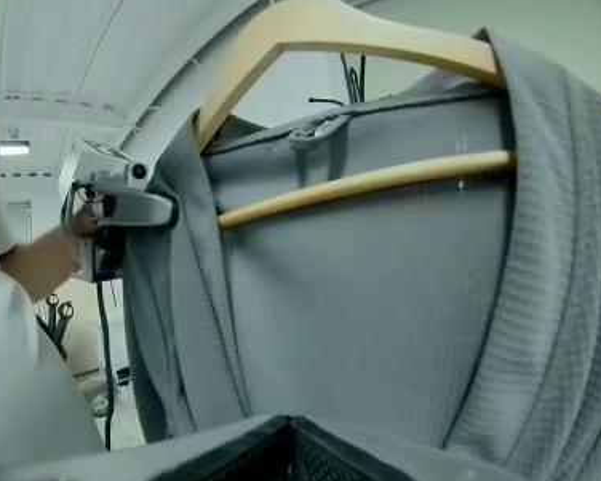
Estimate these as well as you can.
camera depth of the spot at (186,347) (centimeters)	16.0
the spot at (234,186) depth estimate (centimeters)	17.3
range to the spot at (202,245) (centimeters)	16.9
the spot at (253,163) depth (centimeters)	16.7
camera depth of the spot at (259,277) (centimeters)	15.8
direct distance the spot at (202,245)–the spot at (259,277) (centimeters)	5.1
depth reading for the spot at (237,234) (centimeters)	16.7
